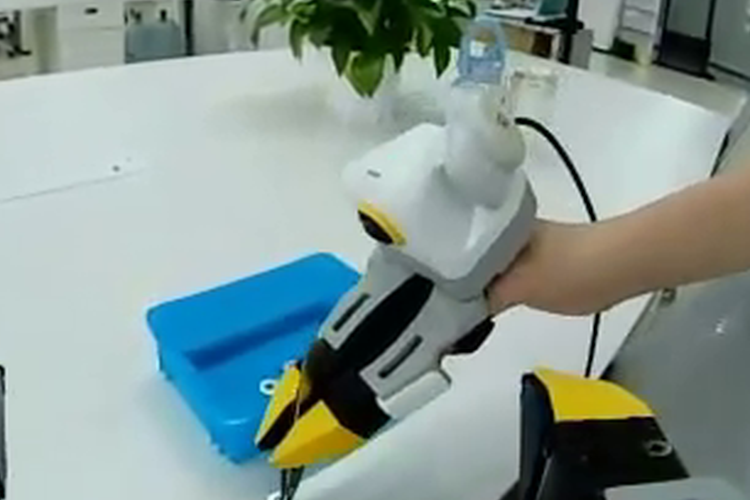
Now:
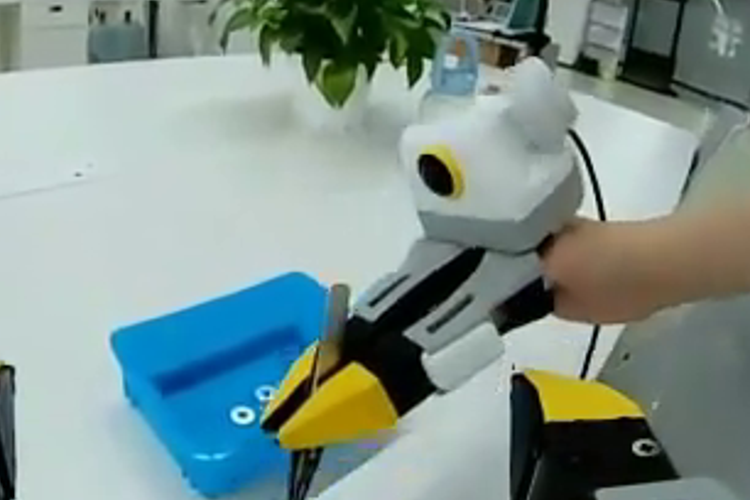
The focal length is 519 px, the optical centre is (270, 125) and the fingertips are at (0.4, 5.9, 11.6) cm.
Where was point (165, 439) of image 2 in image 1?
[197, 410]
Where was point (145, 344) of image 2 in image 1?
[180, 321]
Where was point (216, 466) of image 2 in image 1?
[244, 433]
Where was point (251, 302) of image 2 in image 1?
[279, 282]
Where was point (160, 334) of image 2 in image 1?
[194, 312]
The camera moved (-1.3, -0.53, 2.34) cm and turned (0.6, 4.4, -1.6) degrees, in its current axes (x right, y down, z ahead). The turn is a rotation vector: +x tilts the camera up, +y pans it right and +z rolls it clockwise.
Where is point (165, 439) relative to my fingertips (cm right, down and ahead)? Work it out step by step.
Match in image 1: (197, 410)
Lens distortion: too large to triangulate
Estimated depth: about 26.1 cm
Right of the camera: about -6.2 cm
Down from the camera: about 18.5 cm
From the fingertips = (right, down, depth) - fingertips = (-6.2, 18.5, 26.1) - (0.4, 5.9, 11.6) = (-6.6, 12.6, 14.5) cm
Between the fingers? no
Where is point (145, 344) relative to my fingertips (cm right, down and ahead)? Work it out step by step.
Match in image 1: (180, 321)
Lens distortion: too large to triangulate
Estimated depth: about 32.1 cm
Right of the camera: about -8.4 cm
Down from the camera: about 14.8 cm
From the fingertips = (right, down, depth) - fingertips = (-8.4, 14.8, 32.1) - (0.4, 5.9, 11.6) = (-8.8, 8.9, 20.5) cm
Between the fingers? no
